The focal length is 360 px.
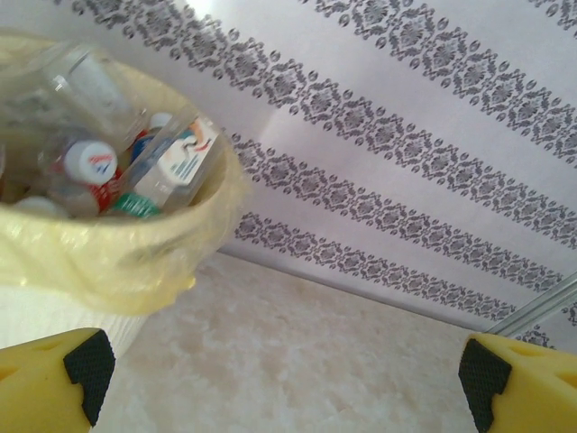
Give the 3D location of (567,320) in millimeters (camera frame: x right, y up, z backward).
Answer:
(666, -236, -819)

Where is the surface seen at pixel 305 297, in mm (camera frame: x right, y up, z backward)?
(45, -155, -710)

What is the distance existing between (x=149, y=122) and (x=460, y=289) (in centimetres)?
76.1

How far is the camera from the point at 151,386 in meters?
0.46

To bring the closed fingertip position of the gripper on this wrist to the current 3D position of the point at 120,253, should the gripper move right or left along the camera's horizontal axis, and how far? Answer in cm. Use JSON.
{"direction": "left", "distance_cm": 11.5}

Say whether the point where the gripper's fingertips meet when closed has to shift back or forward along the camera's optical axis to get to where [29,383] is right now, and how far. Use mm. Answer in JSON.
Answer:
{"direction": "back", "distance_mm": 28}

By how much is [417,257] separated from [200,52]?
575 mm

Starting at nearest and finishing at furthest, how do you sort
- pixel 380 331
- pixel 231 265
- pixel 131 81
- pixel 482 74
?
pixel 131 81
pixel 482 74
pixel 231 265
pixel 380 331

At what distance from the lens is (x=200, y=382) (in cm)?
49.1

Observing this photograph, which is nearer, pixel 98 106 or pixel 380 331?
pixel 98 106

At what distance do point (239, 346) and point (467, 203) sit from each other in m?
0.49

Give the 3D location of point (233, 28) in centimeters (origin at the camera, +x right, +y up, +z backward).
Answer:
(-6.3, 24.5, -45.2)

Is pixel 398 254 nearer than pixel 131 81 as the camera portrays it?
No

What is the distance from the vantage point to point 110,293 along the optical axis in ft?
0.91

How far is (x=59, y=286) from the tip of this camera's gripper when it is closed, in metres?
0.23

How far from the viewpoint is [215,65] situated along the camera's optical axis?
0.48 m

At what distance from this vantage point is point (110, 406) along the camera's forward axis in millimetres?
421

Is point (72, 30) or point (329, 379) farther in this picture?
point (329, 379)

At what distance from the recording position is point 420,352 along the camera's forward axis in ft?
2.48

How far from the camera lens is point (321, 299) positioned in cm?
73.0

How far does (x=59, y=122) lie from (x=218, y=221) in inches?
6.17

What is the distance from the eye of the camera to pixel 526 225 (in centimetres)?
70.9

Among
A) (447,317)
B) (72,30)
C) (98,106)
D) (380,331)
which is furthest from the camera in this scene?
(447,317)

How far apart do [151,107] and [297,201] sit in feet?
0.98

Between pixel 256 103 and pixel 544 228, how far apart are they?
2.089ft

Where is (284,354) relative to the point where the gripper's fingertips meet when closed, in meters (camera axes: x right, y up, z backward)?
(0.002, -0.190, -0.497)

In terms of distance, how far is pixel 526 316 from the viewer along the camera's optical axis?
2.909 ft
